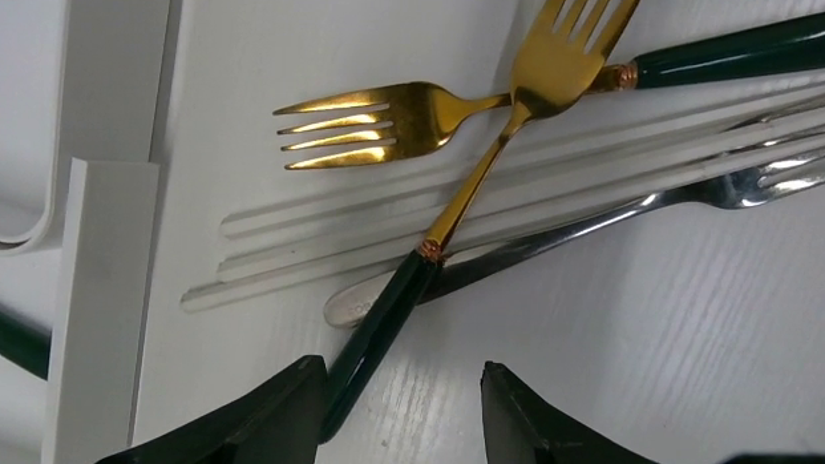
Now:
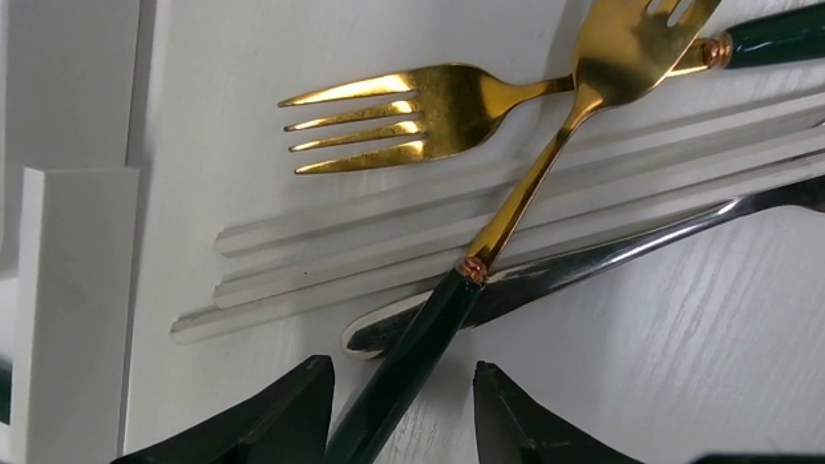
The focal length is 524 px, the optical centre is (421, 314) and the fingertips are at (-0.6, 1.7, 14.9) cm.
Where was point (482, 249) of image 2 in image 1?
[438, 233]
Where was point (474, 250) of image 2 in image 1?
[431, 234]
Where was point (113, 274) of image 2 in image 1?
[135, 251]
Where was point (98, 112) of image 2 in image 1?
[130, 116]
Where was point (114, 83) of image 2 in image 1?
[143, 93]
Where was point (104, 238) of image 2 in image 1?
[129, 220]
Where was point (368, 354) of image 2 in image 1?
[346, 323]
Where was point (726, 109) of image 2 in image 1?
[636, 123]
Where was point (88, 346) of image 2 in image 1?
[113, 310]
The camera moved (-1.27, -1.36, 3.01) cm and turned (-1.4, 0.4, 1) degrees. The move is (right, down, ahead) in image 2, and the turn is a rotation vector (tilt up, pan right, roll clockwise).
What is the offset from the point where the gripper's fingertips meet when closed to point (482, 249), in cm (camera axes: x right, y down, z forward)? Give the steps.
In image 1: (438, 233)
Lens distortion: small
Corrected for the turn = (438, 233) rotated by (1.4, -0.4, -1) degrees = (433, 220)
Disparity in x = 433 - 482 = -49 px
Pixels from centre = 433 - 421 = 12 px
Depth = (focal length × move right - pixels from centre × move ahead) / disparity = (524 × (-1.27) - 12 × 3.01) / (-49) = (-665.48 - 36.12) / (-49) = -701.6 / (-49) = 14.3 cm
Right of the camera = (x - centre x) × depth / focal length = (482 - 421) × 14.3 / 524 = 1.7 cm
Down from the camera = (y - centre y) × depth / focal length = (249 - 314) × 14.3 / 524 = -1.8 cm
Offset = (right, down, depth) - fingertips = (1.7, -1.8, 14.3) - (-0.6, 1.7, 14.9) = (2.3, -3.5, -0.6) cm
Between the fingers? no
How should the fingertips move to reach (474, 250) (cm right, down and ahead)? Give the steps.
In image 1: (431, 234)
Lens distortion: small
Corrected for the turn = (431, 234) rotated by (1.4, -0.4, -1) degrees = (426, 221)
Disparity in x = 426 - 474 = -48 px
Pixels from centre = 426 - 421 = 5 px
Depth = (focal length × move right - pixels from centre × move ahead) / disparity = (524 × (-1.27) - 5 × 3.01) / (-48) = (-665.48 - 15.05) / (-48) = -680.53 / (-48) = 14.2 cm
Right of the camera = (x - centre x) × depth / focal length = (474 - 421) × 14.2 / 524 = 1.4 cm
Down from the camera = (y - centre y) × depth / focal length = (250 - 314) × 14.2 / 524 = -1.7 cm
Offset = (right, down, depth) - fingertips = (1.4, -1.7, 14.2) - (-0.6, 1.7, 14.9) = (2.0, -3.4, -0.7) cm
Between the fingers? no
